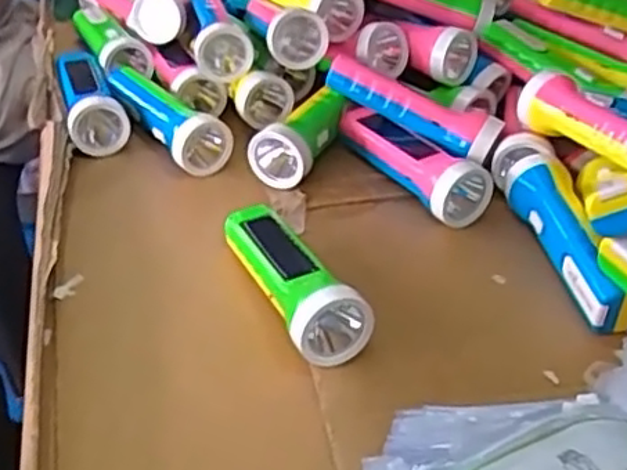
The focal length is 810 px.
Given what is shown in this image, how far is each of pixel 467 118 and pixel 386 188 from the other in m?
0.101

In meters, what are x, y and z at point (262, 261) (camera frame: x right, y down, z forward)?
(-0.038, 0.020, 0.605)

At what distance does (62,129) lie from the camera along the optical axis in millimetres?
757

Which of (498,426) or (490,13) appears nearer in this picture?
(498,426)

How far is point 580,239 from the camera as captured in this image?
595mm

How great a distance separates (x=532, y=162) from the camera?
667mm

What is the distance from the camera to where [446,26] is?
80.0 cm

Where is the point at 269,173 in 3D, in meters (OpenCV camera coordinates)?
(-0.039, -0.054, 0.712)

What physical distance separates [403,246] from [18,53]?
796 mm

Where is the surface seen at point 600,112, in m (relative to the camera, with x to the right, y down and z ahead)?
(0.227, -0.097, 0.641)

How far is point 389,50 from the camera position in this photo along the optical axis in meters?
0.771

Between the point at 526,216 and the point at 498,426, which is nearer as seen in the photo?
the point at 498,426

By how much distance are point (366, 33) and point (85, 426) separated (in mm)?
440

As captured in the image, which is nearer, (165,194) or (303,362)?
(303,362)

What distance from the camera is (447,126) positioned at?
28.04 inches

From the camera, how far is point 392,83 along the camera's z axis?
724mm

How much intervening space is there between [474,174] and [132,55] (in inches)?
15.88

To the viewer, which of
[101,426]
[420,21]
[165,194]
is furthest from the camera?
[420,21]

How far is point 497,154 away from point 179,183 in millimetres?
285

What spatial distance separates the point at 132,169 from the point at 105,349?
24.3cm

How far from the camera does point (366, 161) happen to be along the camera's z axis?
2.329ft

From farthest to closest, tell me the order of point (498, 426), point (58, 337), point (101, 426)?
1. point (58, 337)
2. point (101, 426)
3. point (498, 426)

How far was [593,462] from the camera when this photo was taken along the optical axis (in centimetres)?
40.1
